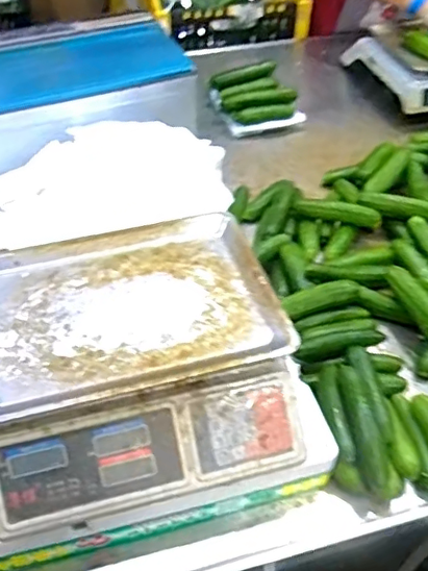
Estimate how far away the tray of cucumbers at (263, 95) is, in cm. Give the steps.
Edges: (215, 111), (293, 90)
True size ≈ 17.3 cm
Size in pixels = √((293 - 215)² + (111 - 90)²) = 81 px
Focal length ≈ 580 px
Distance = focal length · true size / size in pixels = 580 · 17.3 / 81 = 123.9 cm
